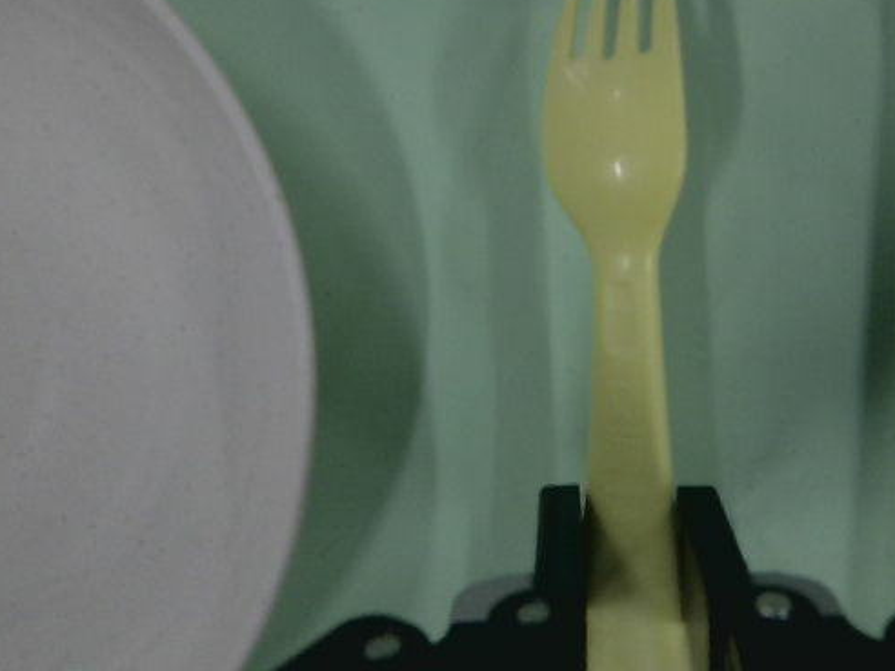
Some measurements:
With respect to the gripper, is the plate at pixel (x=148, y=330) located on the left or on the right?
From what I can see, left.
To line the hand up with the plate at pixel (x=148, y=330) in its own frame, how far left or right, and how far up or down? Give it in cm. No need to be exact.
It's 10 cm left and 4 cm up in the gripper's frame.
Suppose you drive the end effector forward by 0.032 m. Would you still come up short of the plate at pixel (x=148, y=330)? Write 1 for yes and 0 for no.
0
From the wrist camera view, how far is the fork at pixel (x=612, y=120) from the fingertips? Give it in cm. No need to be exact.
Estimated at 8 cm.
